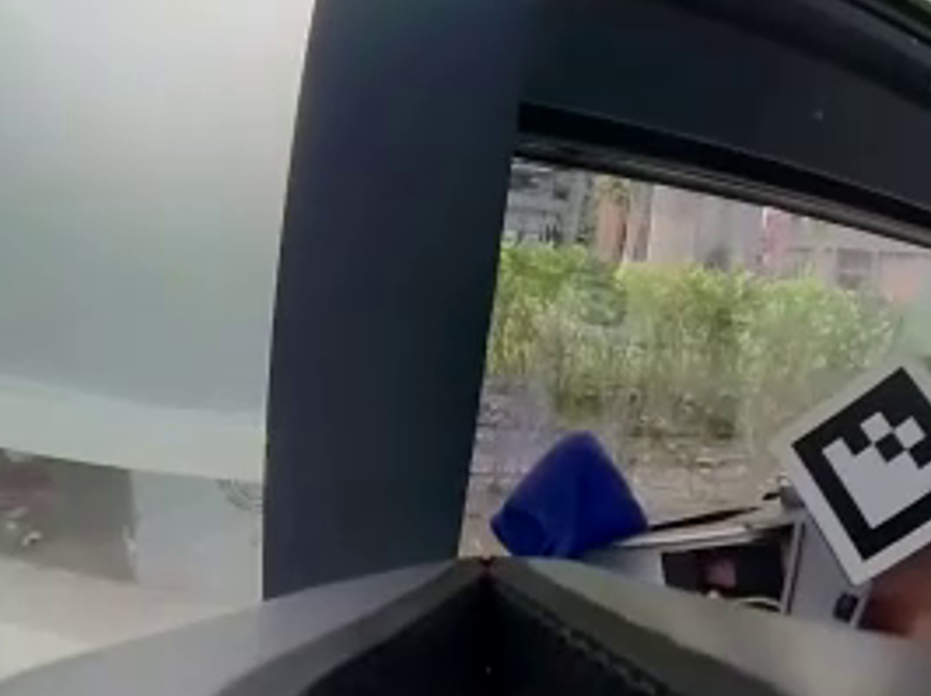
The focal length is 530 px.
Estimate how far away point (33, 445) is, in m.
0.25
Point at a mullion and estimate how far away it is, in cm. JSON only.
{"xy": [435, 22], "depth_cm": 17.0}
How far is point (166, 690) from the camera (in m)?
0.06
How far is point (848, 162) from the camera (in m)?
0.26
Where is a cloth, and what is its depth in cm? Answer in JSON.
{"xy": [572, 498], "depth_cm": 25.5}
